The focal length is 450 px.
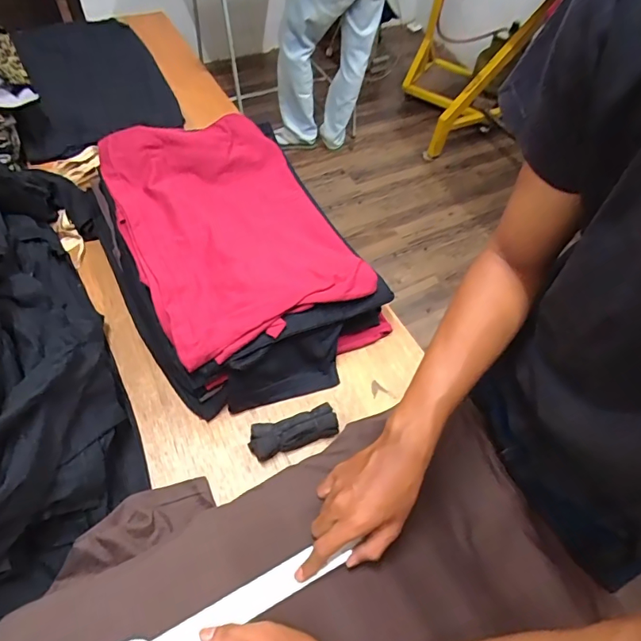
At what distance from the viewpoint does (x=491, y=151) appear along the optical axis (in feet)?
8.191

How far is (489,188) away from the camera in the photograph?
2311 mm

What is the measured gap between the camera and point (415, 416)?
47.0 cm

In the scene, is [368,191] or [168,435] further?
[368,191]

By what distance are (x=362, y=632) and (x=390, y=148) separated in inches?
92.28

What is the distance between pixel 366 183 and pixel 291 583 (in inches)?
78.42

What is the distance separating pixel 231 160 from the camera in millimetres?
854

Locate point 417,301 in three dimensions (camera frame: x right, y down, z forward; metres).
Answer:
(0.394, -0.076, 1.809)

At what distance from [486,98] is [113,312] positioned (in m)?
2.477

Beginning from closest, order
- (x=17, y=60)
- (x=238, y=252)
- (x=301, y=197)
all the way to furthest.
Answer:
1. (x=238, y=252)
2. (x=301, y=197)
3. (x=17, y=60)

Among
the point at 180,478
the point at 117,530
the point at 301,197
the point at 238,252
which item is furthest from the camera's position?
the point at 301,197

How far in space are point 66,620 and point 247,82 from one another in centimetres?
266.3

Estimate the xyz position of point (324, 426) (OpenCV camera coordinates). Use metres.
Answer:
(0.005, 0.152, 0.640)

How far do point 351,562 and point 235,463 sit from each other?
0.230 metres

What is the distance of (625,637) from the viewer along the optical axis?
0.910ft

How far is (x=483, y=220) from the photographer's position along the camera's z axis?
214.9 cm

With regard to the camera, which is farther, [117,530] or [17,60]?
[17,60]

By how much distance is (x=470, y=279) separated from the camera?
48.7cm

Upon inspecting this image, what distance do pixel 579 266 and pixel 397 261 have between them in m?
1.583

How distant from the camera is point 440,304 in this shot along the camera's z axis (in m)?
1.803

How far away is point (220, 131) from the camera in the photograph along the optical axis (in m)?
0.844

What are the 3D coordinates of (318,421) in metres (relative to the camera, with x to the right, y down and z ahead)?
(-0.003, 0.145, 0.641)

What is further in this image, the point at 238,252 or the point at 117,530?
the point at 238,252
